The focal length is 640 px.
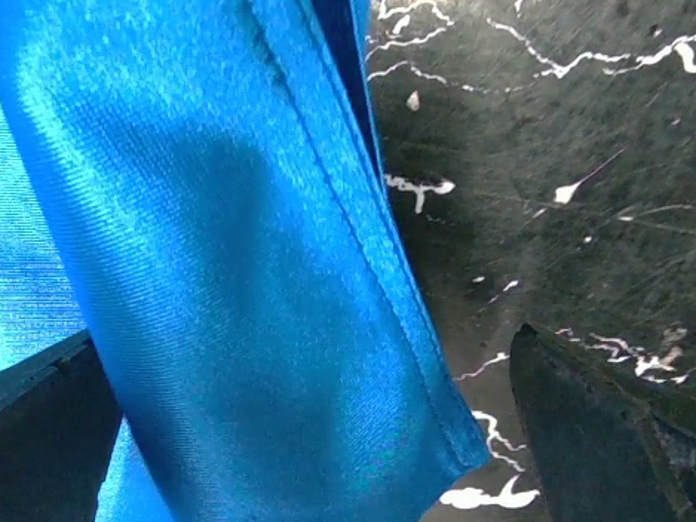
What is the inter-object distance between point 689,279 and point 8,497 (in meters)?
0.157

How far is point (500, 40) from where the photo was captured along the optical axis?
0.130 metres

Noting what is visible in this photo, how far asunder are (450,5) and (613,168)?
0.177ft

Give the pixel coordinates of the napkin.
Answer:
(232, 338)

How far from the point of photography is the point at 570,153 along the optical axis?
14.3 centimetres

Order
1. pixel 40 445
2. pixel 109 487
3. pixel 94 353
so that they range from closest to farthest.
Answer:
1. pixel 40 445
2. pixel 94 353
3. pixel 109 487

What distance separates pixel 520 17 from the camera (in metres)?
0.128

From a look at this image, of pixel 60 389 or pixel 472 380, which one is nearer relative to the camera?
pixel 60 389

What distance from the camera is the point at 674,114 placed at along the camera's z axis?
14.2 cm

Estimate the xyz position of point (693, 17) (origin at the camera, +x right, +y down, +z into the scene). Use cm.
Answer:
(7.1, -5.0, 13.3)

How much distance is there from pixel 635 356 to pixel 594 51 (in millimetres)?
85

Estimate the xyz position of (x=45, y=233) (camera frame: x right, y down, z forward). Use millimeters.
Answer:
(-65, -6, 135)

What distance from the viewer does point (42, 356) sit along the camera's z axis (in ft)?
0.374

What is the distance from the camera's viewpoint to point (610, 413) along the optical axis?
98 mm

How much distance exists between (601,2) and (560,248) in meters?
0.055

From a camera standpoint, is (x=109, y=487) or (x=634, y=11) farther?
(x=109, y=487)

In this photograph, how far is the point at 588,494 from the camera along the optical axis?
10.6cm

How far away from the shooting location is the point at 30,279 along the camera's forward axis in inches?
5.49
